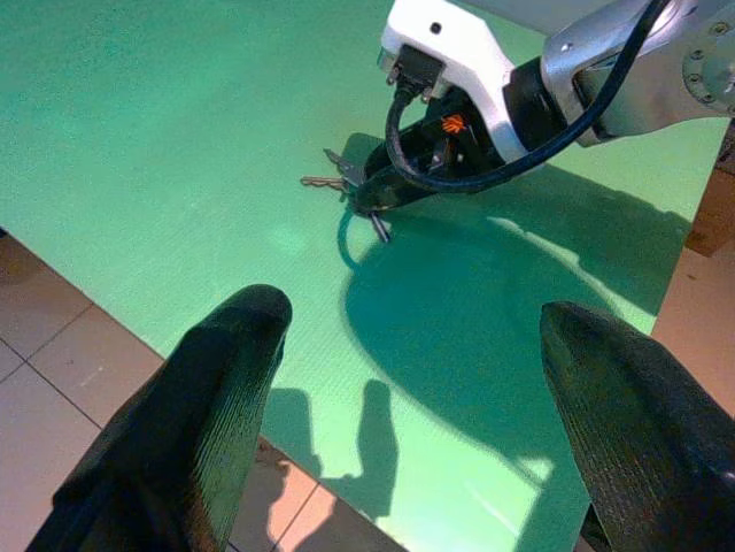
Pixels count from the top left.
<question>Farther one, the spot at pixel (453, 73) or the keys at (334, 182)?</question>
<answer>The keys at (334, 182)</answer>
<question>Estimate the distance from the camera to the spot at pixel (395, 528).</question>
<answer>0.212 m</answer>
<question>Determine whether the spot at pixel (486, 220) is positioned at a distance of less than 0.2 m from the camera.</question>
<answer>No</answer>
<question>Measure the straight-line distance from the keys at (334, 182) to the spot at pixel (494, 151).</question>
<answer>0.123 m</answer>
<question>Can you estimate how far the spot at pixel (486, 220) is from the spot at pixel (283, 317)?</question>
<answer>0.247 m</answer>
<question>What is the true 3D distance from the spot at pixel (38, 209) to the spot at pixel (453, 73)?</question>
<answer>0.268 m</answer>
<question>Depth comparison between the spot at pixel (494, 151) and the spot at pixel (38, 209): which is farther?</question>
<answer>The spot at pixel (38, 209)</answer>
